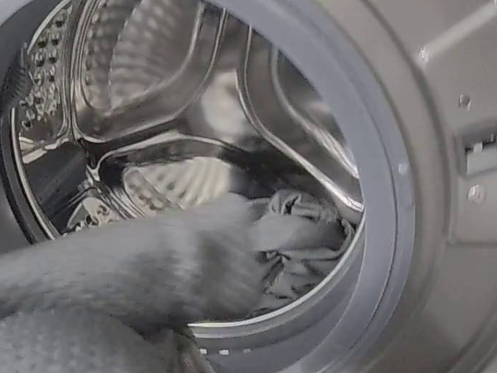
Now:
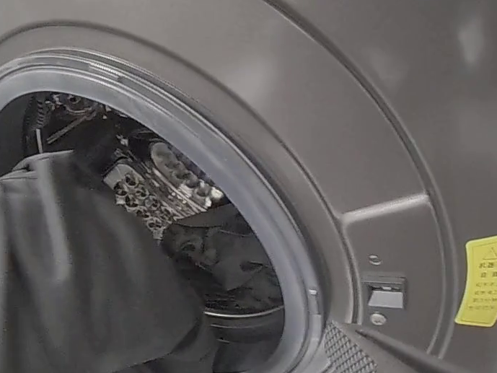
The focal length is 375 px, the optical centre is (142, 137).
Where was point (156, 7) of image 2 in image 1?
out of view
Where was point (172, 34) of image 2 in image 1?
out of view
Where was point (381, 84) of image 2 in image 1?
out of view
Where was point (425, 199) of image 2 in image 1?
out of view
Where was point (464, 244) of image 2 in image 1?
out of view
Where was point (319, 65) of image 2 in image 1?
out of view
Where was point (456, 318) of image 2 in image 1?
out of view
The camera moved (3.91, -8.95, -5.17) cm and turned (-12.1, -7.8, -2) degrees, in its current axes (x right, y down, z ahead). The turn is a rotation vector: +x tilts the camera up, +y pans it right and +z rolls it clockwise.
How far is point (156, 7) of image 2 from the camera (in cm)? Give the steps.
Same point in image 1: out of view, so can't triangulate
Estimated depth ≈ 15.8 cm
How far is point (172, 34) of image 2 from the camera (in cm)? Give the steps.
Same point in image 1: out of view, so can't triangulate
Estimated depth ≈ 16.1 cm
